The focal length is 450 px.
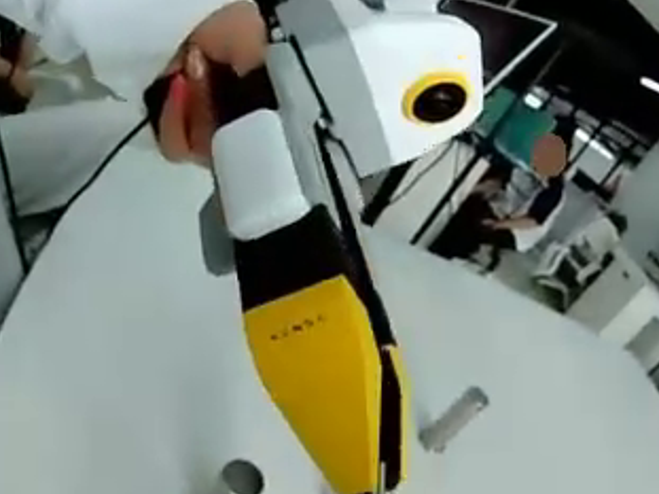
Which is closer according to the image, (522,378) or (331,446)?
(331,446)

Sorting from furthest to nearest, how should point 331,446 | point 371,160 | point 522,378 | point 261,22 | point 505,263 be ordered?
point 505,263
point 522,378
point 371,160
point 261,22
point 331,446

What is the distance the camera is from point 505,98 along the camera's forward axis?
1.824 meters

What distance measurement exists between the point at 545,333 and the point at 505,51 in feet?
1.552

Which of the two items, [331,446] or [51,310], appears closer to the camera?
[331,446]

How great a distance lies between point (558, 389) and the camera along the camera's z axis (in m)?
0.537

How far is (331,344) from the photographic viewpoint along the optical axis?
10.0 cm

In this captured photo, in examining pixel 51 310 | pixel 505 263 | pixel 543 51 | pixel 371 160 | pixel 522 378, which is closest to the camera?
pixel 371 160

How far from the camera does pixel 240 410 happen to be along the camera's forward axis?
0.276 m

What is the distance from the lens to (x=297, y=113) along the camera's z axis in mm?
128

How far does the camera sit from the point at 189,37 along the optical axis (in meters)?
0.165

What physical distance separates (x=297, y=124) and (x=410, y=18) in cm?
6.2

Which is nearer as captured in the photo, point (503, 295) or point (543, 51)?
point (503, 295)

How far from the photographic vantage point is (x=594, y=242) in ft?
10.270

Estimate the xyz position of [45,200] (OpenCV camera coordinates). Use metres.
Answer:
(-0.600, -0.135, 0.824)

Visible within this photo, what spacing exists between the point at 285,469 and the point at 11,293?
0.767 feet

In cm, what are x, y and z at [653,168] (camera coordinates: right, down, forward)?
(402.5, -127.3, 460.7)

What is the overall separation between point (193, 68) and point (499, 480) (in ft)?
1.233

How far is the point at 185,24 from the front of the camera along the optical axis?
6.47 inches

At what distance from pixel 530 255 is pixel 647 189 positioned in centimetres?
364.4

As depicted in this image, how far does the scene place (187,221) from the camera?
0.434m

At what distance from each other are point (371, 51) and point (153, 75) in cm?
9.8

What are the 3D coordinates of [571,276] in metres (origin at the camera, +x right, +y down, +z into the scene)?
(1.926, 0.153, 3.242)
